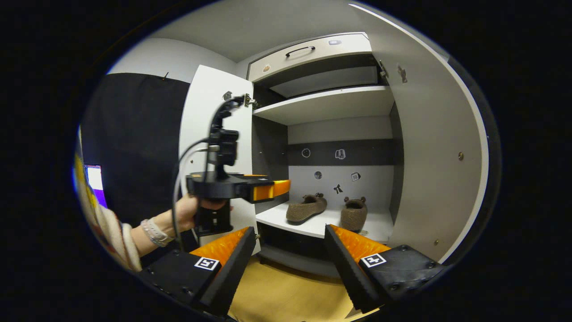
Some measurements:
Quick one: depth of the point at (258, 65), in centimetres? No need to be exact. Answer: Roughly 45cm
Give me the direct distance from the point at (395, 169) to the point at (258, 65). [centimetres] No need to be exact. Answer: Roughly 73cm
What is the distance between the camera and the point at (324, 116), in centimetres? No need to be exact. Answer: Roughly 56cm
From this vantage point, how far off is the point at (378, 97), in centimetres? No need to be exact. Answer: Roughly 31cm
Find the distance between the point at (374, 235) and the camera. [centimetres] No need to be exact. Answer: Roughly 31cm
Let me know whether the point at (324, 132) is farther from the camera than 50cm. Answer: Yep
